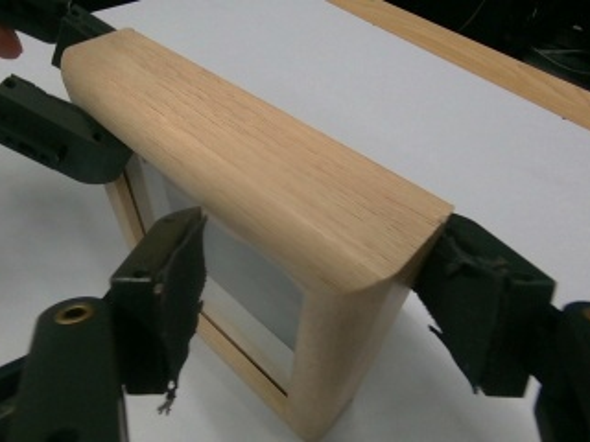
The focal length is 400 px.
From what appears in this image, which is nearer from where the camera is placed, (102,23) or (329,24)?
(102,23)

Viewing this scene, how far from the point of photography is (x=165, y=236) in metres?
0.078

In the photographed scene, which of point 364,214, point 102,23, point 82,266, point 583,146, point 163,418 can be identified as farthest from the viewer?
point 583,146

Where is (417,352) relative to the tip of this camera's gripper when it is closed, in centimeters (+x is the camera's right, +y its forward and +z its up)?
(5.5, 7.7, -5.5)

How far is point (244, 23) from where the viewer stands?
1.340 feet

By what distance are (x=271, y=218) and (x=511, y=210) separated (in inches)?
8.92

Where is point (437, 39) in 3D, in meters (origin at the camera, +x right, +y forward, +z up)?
(0.154, 0.442, 0.197)

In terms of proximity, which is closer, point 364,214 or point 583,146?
point 364,214

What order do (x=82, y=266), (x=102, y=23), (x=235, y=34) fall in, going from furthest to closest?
(x=235, y=34) → (x=82, y=266) → (x=102, y=23)

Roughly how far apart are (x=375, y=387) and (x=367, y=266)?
0.438 ft

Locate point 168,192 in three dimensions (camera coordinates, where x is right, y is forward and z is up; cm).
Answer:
(-3.8, 11.7, 0.8)

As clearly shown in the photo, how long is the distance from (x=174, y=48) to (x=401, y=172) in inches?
9.61

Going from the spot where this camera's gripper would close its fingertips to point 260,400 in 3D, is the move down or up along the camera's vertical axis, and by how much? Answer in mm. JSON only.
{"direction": "down", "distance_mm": 70}

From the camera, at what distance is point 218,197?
0.078 m

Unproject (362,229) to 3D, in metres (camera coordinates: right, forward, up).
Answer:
(0.011, 0.069, -0.001)

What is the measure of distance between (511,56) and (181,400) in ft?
5.928

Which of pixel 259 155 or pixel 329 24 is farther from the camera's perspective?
pixel 329 24

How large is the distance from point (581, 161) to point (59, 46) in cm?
31.9

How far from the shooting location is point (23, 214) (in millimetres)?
230

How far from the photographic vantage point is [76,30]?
0.442 feet

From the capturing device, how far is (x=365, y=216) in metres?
0.071

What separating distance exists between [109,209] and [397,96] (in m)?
0.236

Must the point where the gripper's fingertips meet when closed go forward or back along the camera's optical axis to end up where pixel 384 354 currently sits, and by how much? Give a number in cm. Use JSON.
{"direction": "forward", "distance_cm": 7.5}

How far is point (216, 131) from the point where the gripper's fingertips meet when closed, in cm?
4.2

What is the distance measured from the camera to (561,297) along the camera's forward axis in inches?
8.40

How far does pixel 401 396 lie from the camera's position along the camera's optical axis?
176mm

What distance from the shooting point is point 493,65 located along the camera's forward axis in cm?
41.2
